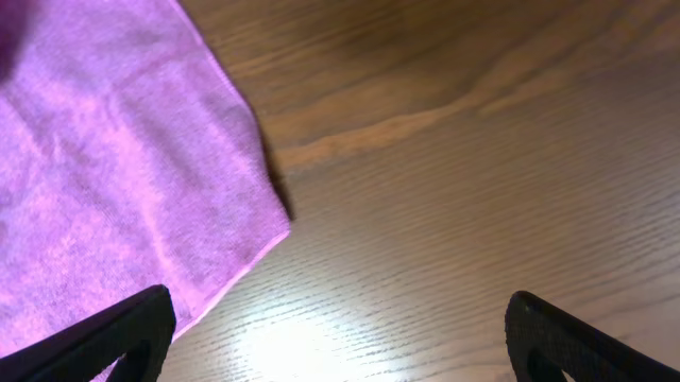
Operator: how far ahead along the gripper direction is the purple cloth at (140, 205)
[A] 42mm
[B] 79mm
[C] 147mm
Robot: C
Operator: to reach the purple cloth do the jaws go right?
[A] Yes
[B] No
Robot: B
